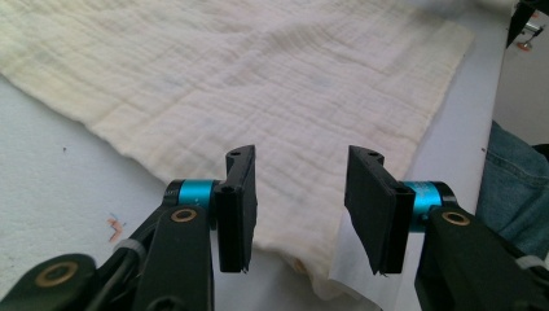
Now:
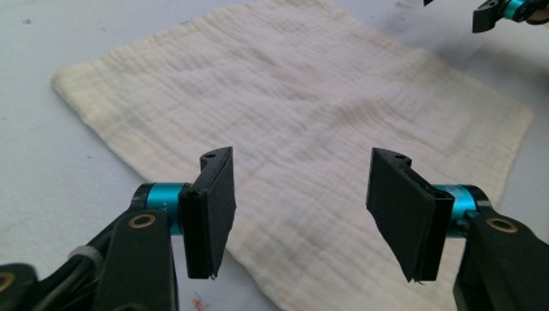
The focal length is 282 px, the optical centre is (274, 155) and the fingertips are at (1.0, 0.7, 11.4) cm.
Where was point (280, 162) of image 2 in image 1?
[208, 88]
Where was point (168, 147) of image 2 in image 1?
[83, 79]
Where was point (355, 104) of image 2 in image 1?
[289, 29]
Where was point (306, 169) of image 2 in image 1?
[236, 92]
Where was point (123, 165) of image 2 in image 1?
[31, 100]
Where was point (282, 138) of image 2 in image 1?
[212, 66]
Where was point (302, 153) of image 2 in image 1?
[232, 79]
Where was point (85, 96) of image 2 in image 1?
out of view
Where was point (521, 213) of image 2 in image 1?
[460, 126]
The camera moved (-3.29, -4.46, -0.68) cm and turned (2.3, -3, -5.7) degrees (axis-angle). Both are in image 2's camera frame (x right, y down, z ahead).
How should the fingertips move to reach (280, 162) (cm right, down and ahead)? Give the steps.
In image 1: (208, 88)
Lens distortion: small
Corrected for the turn = (208, 88) rotated by (-2.3, 3, 5.7) degrees = (230, 95)
Shift in y = 95 - 162 = -67 px
Pixels from centre = 95 - 155 = -60 px
Depth = (focal length · move down - pixels from centre · move ahead) / shift = (282 · (-4.46) - (-60) · (-0.68)) / (-67) = (-1257.72 - 40.8) / (-67) = -1298.52 / (-67) = 19.4 cm
Right of the camera = (x - centre x) · depth / focal length = (280 - 274) · 19.4 / 282 = 0.4 cm
Down from the camera = (y - centre y) · depth / focal length = (162 - 155) · 19.4 / 282 = 0.5 cm
Offset = (right, down, depth) - fingertips = (0.4, 0.5, 19.4) - (1.0, 0.7, 11.4) = (-0.6, -0.2, 8.0) cm
Is that point where the fingertips would close? no
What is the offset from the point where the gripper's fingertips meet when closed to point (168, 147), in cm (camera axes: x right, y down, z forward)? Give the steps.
In image 1: (83, 79)
Lens distortion: small
Corrected for the turn = (83, 79) rotated by (-2.3, 3, 5.7) degrees = (113, 76)
Shift in y = 76 - 147 = -71 px
Pixels from centre = 76 - 155 = -79 px
Depth = (focal length · move down - pixels from centre · move ahead) / shift = (282 · (-4.46) - (-79) · (-0.68)) / (-71) = (-1257.72 - 53.72) / (-71) = -1311.44 / (-71) = 18.5 cm
Right of the camera = (x - centre x) · depth / focal length = (168 - 274) · 18.5 / 282 = -7.0 cm
Down from the camera = (y - centre y) · depth / focal length = (147 - 155) · 18.5 / 282 = -0.5 cm
Offset = (right, down, depth) - fingertips = (-7.0, -0.5, 18.5) - (1.0, 0.7, 11.4) = (-8.0, -1.2, 7.1) cm
Is that point where the fingertips would close? no
